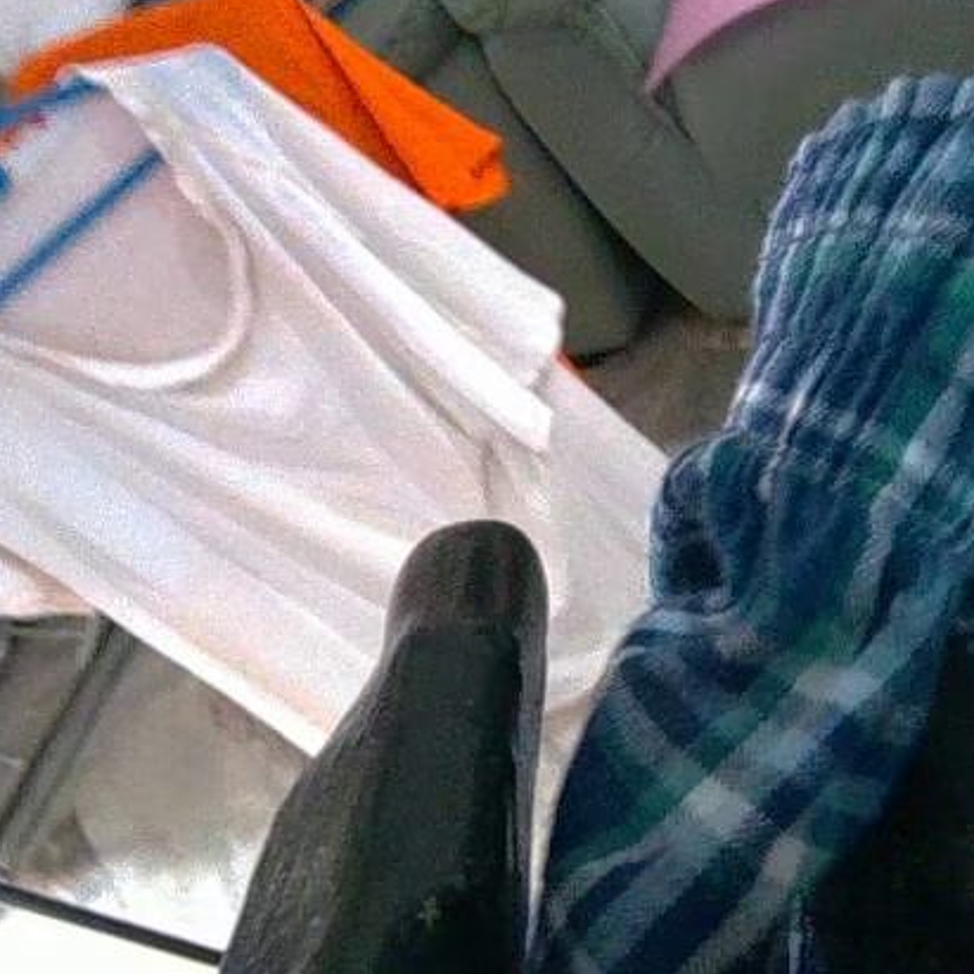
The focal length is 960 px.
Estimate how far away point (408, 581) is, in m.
0.091
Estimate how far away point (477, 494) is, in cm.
79.4
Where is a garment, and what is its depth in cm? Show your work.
Pixel: (280, 373)
Edge pixels: (107, 614), (411, 193)
Span in the image = √((411 − 107)² + (614 − 193)²) = 519 px
Physical span ≈ 39.2 cm
Depth = focal length × physical span ÷ span in the image = 960 × 39.2 ÷ 519 = 72.5 cm
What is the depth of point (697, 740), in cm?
6.3
